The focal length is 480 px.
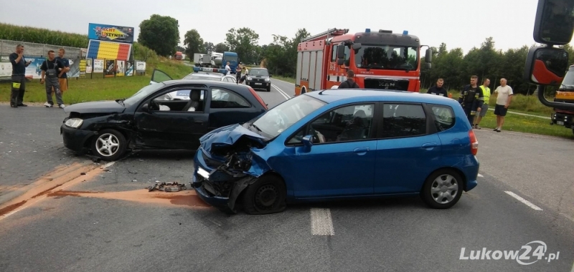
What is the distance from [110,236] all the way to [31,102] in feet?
47.8

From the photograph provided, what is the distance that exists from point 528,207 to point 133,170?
612 cm

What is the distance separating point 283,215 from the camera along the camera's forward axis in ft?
19.6

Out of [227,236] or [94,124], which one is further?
[94,124]

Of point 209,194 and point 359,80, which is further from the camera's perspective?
point 359,80

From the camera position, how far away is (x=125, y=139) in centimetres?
852

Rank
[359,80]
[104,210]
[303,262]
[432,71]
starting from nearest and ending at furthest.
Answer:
[303,262] < [104,210] < [359,80] < [432,71]

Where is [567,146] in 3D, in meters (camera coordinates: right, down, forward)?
(8.40, 0.31, 14.48)

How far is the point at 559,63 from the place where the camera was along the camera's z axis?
3.56 meters

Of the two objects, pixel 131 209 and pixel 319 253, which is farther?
pixel 131 209

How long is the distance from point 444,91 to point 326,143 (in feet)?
28.4

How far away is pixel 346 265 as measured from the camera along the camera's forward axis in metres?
4.55

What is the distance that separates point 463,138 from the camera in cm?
663

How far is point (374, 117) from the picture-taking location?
6.32 m

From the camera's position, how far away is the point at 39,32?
40344mm

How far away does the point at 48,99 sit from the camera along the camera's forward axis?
631 inches

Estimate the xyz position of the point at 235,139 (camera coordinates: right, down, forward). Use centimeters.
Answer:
(-63, 5, 595)

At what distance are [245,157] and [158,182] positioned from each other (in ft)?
6.41

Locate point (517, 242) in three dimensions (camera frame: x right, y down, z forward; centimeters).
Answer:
(262, 121, 549)

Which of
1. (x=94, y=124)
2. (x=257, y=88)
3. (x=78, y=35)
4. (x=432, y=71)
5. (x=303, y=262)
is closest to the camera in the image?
(x=303, y=262)

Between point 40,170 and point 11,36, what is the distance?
3651 cm

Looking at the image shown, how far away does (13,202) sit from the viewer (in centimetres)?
595

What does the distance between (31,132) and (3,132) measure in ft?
1.81
